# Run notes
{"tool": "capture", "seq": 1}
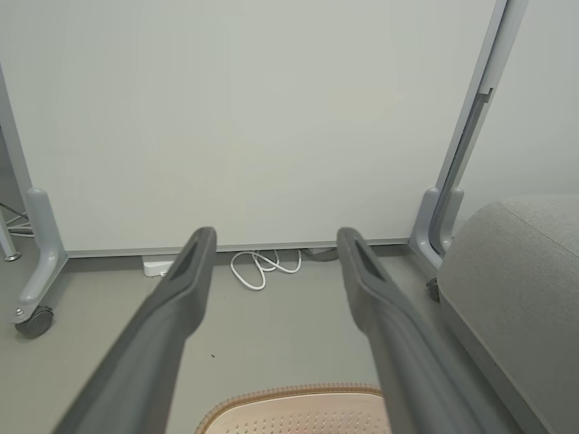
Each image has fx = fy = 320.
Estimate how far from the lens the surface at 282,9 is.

around 58.4 cm

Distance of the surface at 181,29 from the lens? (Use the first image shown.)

around 56.9 cm

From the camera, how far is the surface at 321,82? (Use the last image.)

around 66.4 cm

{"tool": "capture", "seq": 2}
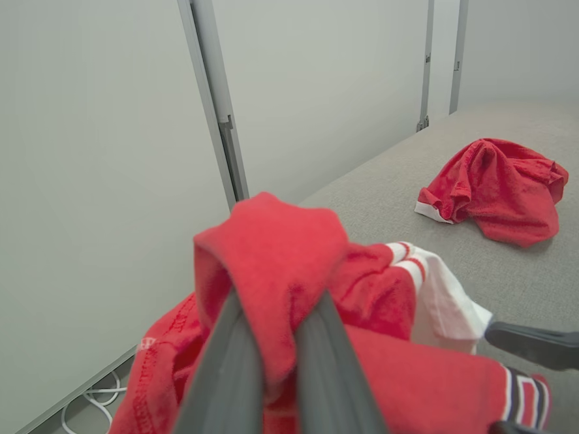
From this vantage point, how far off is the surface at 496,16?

around 112.3 cm

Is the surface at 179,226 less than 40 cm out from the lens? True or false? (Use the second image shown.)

false

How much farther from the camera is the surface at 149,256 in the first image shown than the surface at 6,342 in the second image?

27.4 cm

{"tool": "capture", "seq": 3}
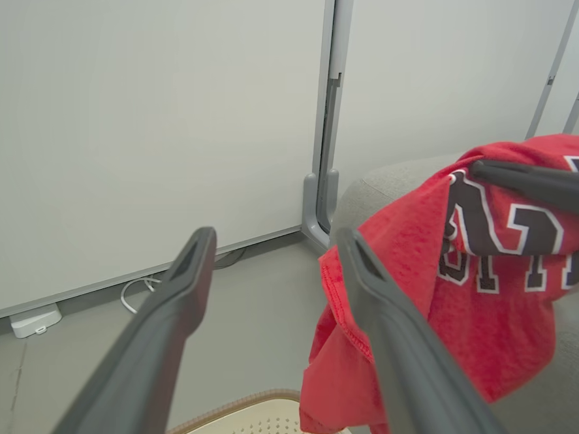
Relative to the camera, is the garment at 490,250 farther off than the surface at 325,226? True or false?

false

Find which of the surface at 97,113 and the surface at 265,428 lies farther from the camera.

the surface at 97,113

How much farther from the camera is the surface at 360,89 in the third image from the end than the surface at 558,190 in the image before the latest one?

24.1 cm

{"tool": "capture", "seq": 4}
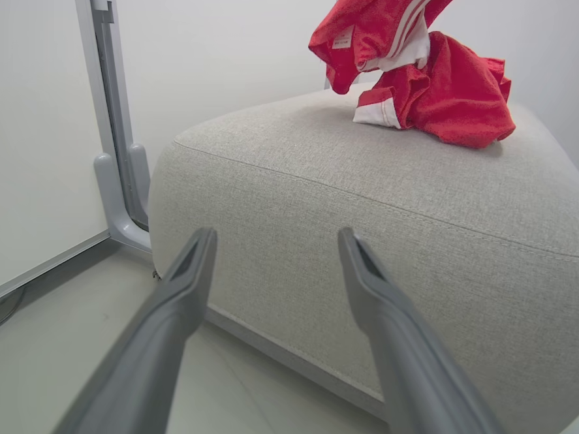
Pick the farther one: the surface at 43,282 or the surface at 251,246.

the surface at 43,282

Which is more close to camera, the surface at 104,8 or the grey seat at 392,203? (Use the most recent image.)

the grey seat at 392,203

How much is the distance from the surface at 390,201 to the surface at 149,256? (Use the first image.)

around 65.0 cm

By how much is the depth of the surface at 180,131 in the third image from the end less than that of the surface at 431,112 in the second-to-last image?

34.4 cm

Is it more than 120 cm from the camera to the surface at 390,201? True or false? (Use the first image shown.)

false

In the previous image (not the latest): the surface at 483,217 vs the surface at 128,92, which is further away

the surface at 128,92

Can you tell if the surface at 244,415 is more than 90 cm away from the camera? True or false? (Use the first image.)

false

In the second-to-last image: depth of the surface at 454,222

around 17.1 cm

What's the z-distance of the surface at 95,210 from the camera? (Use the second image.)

around 59.5 cm

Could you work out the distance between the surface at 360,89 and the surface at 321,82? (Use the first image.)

around 9.0 cm

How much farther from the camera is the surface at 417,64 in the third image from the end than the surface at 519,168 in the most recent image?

100.1 cm

